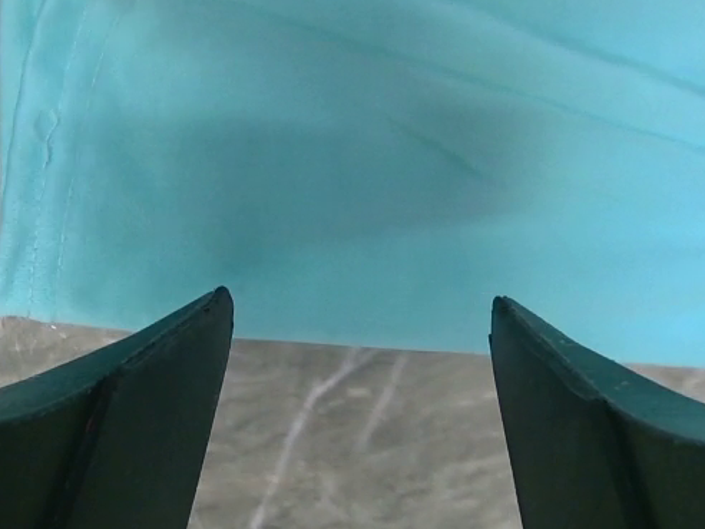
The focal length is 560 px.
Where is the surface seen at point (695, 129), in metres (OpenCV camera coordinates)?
(0.126, -0.049, 0.196)

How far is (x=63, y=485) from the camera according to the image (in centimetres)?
7.6

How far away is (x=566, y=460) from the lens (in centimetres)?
8.9

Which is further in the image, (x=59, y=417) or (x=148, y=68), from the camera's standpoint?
(x=148, y=68)

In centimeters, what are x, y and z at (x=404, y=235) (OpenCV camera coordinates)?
(1.8, -1.0, 19.2)

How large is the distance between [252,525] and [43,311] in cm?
12.9

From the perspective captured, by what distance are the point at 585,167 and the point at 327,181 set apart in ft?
0.30

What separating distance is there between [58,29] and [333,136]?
7.7 centimetres

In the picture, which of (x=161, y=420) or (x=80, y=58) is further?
(x=80, y=58)

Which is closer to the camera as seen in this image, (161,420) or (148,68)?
(161,420)

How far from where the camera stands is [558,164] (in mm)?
191

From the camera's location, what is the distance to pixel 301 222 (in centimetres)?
18.1

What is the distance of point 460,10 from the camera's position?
15.9cm

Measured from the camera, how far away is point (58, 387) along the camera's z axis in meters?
0.09

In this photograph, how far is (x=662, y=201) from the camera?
20.8cm

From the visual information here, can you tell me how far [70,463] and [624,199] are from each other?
7.69 inches

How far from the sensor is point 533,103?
0.585ft

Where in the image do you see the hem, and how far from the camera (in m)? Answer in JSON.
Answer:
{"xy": [399, 339], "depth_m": 0.213}
